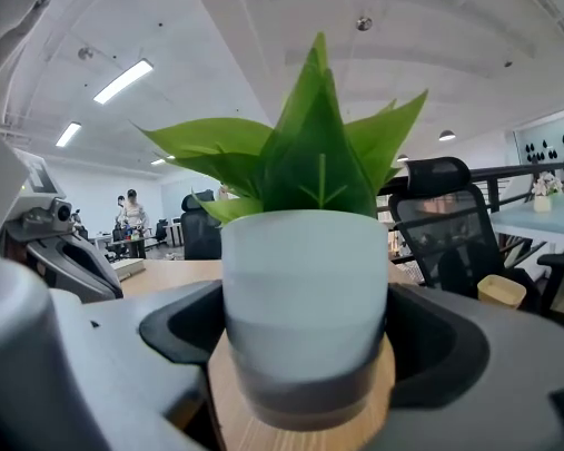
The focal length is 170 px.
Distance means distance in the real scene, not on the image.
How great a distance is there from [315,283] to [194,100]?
482.1 cm

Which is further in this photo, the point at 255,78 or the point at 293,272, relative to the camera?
the point at 255,78

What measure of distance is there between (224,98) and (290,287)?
4.734 metres

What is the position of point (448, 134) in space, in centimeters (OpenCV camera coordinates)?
(445.2, -235.0, 273.5)

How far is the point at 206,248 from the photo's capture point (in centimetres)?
148.0

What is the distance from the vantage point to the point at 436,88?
233.6cm

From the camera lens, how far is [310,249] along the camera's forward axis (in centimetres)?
7.3

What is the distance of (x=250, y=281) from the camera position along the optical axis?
82mm

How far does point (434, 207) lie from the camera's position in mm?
494

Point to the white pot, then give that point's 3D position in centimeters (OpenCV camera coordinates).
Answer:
[305,291], at (1.0, 2.9, 7.2)

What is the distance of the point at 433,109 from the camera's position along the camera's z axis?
311.5 cm

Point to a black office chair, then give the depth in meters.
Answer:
(449, 224), 0.455 meters

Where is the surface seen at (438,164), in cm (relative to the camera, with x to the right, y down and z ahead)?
(65.5, -24.1, 48.8)

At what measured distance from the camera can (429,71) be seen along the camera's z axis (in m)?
1.889

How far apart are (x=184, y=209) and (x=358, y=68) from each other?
4021 millimetres

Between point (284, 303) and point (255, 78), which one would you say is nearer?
point (284, 303)

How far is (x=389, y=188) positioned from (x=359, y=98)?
175.54 inches

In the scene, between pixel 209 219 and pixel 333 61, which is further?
pixel 333 61

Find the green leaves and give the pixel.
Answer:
(316,157)

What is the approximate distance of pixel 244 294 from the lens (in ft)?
0.279
